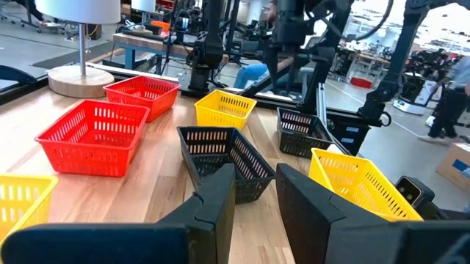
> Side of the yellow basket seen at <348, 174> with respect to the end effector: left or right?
Right
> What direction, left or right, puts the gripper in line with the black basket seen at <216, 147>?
Left
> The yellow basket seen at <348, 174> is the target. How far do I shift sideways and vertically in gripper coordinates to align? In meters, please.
0.193 meters right / 0.163 meters down
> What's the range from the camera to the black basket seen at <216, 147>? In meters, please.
Roughly 0.456 meters
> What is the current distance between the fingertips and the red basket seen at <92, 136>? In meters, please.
Roughly 0.424 meters
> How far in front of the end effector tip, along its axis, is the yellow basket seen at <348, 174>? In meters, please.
Roughly 0.286 meters
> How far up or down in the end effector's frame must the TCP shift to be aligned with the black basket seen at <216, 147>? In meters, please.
0.123 meters down
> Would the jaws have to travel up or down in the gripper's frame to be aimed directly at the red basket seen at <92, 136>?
Down
